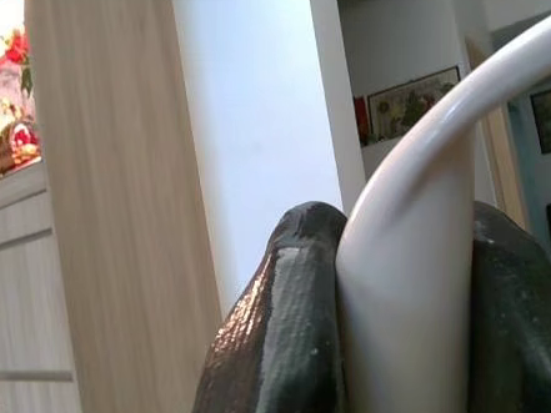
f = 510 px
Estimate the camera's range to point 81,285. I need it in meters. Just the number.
1.130

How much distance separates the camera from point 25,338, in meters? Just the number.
1.176

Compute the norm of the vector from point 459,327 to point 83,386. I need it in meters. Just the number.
1.154

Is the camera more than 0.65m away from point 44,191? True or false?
true

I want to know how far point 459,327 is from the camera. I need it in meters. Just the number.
0.069

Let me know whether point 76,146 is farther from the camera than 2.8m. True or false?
false

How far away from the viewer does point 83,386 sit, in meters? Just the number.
1.079

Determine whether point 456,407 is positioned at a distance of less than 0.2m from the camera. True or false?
true

